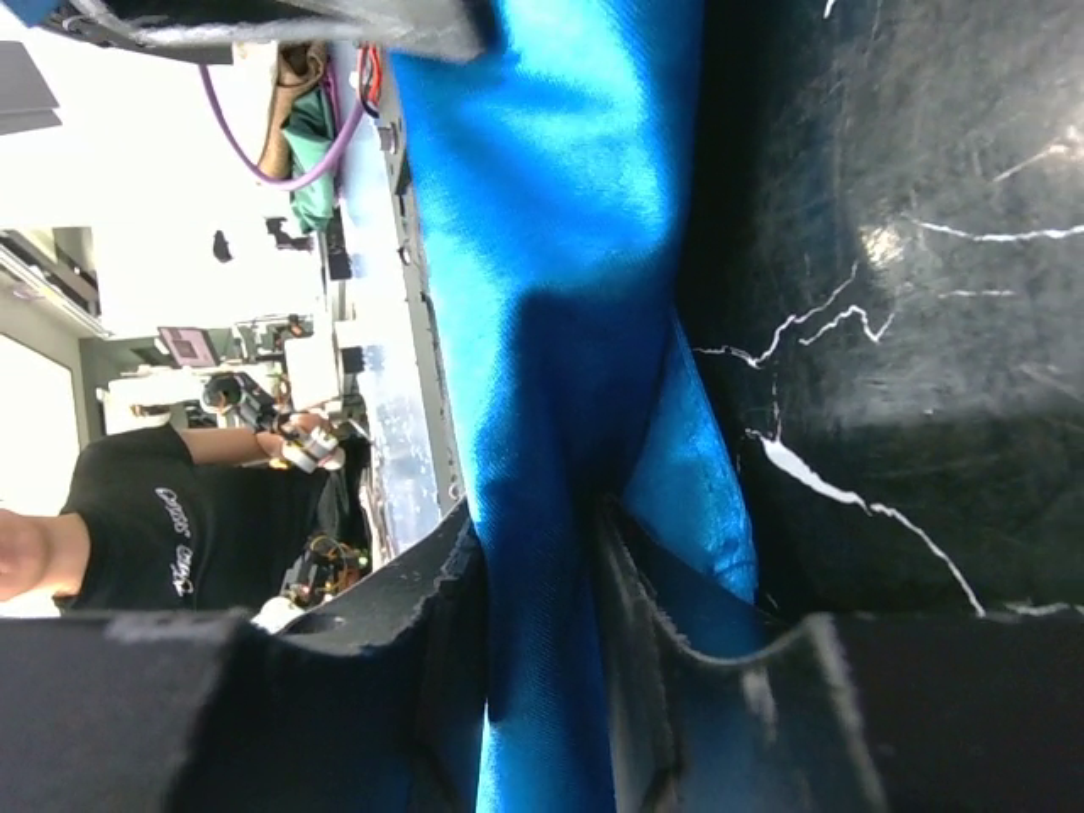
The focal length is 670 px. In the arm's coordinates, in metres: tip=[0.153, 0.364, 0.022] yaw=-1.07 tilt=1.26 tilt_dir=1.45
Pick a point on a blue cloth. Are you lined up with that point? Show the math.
Blue cloth: at (551, 144)
Spot straight below the gripper: (602, 489)
Gap right in the picture ≈ 0.034 m (as if seen from straight overhead; perspective puts the point's pixel left of the landing spot)
Gap up in the picture ≈ 0.070 m
Picture right, in the arm's axes = (cos(yaw), sin(yaw)) = (cos(-1.07), sin(-1.07)) = (0.480, -0.877)
Picture up, in the arm's axes = (-sin(yaw), cos(yaw)) = (0.877, 0.480)
Move = gap right * picture right + gap up * picture up = 0.034 * (0.480, -0.877) + 0.070 * (0.877, 0.480) = (0.078, 0.004) m
Goal = tip + move = (0.153, 0.364) + (0.078, 0.004) = (0.231, 0.368) m
Distance to move = sqrt(0.078^2 + 0.004^2) = 0.078 m
Lined up (within 0.02 m)? 0.078 >= 0.02, so no
